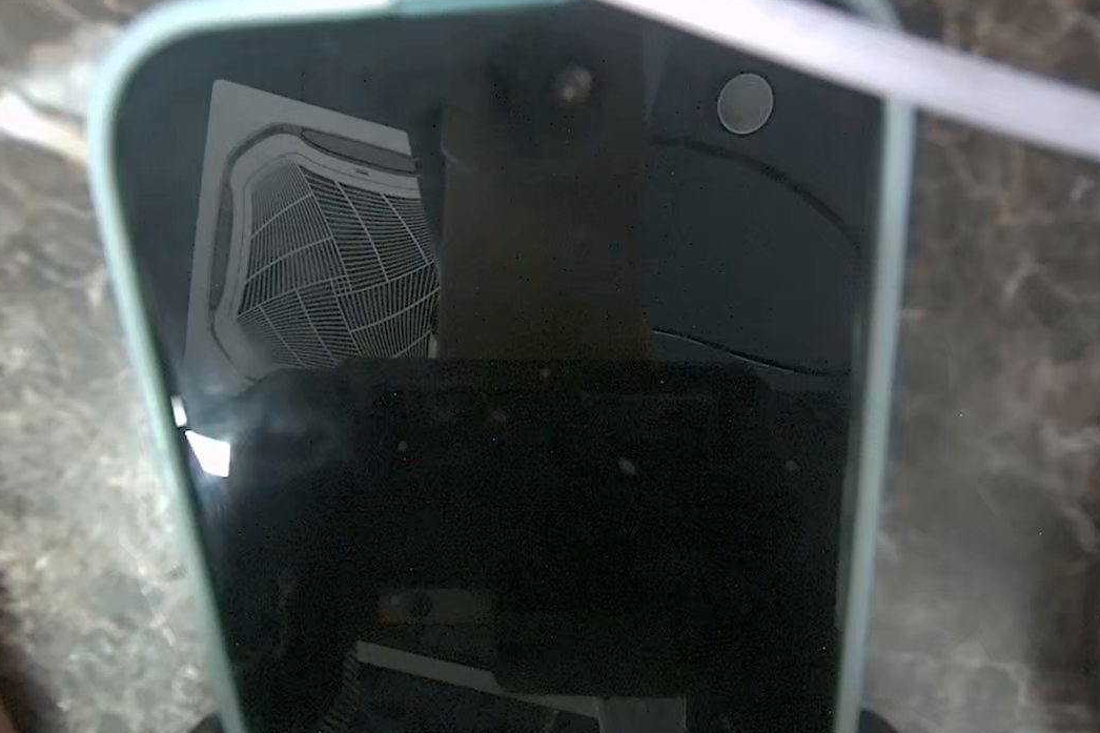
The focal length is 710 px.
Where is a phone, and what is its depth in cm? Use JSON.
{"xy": [509, 244], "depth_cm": 7.2}
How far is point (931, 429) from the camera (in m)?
0.083
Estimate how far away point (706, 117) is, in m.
0.068
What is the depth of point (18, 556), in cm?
8.9
